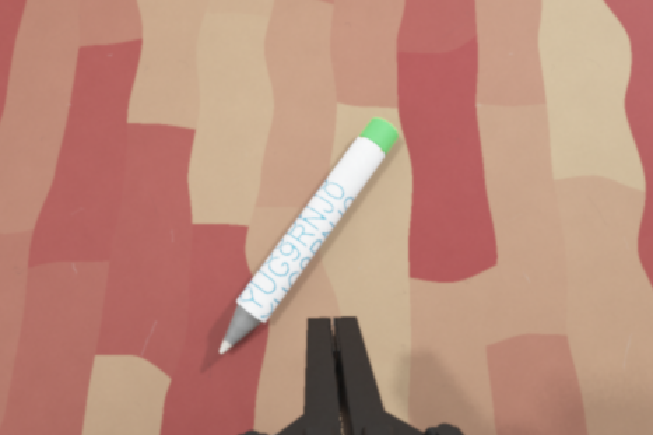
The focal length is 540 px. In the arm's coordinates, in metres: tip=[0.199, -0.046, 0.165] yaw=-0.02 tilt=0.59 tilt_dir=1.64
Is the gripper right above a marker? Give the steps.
Marker: pixel (311, 230)
Where the gripper would land: (333, 342)
Offset right in the image ≈ -0.008 m
Offset up in the image ≈ 0.052 m
Image right, in the arm's axes = (cos(yaw), sin(yaw)) = (cos(-0.02), sin(-0.02)) = (1.000, -0.020)
Image up, in the arm's axes = (-sin(yaw), cos(yaw)) = (0.020, 1.000)
Move = offset right × image right + offset up × image up = -0.008 × (1.000, -0.020) + 0.052 × (0.020, 1.000) = (-0.007, 0.052) m
Target = tip + move = (0.199, -0.046) + (-0.007, 0.052) = (0.192, 0.006) m
Distance to move = √((-0.007)² + 0.052²) = 0.052 m
Lined up (within 0.02 m)? 0.052 ≥ 0.02, so no
